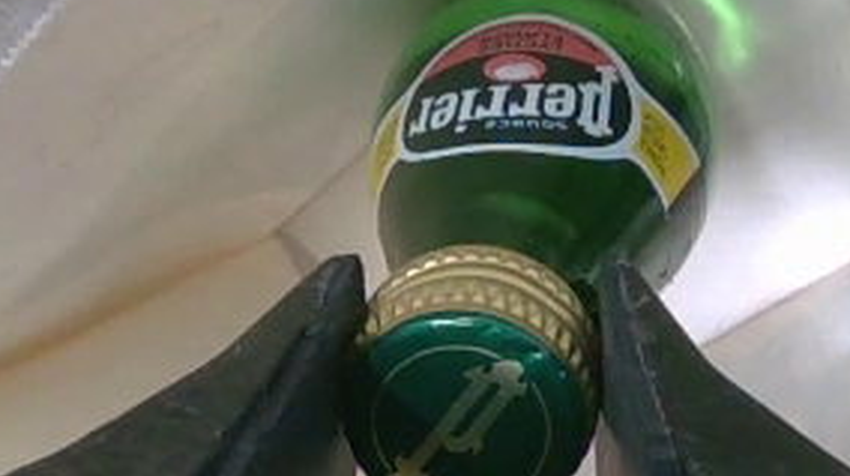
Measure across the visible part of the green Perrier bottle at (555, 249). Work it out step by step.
True span: about 4.7 cm
Edges: (381, 230), (679, 263)
Span in pixels = sqrt((679 - 381)^2 + (263 - 230)^2) = 300 px
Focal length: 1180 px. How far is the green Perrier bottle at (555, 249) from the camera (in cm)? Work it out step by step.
Depth = focal length * true span / span in pixels = 1180 * 4.7 / 300 = 18.5 cm
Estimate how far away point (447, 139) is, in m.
0.17
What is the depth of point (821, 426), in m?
0.28
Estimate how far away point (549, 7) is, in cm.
18.8
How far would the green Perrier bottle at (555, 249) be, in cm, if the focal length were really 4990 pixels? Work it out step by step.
Depth = focal length * true span / span in pixels = 4990 * 4.7 / 300 = 78.2 cm
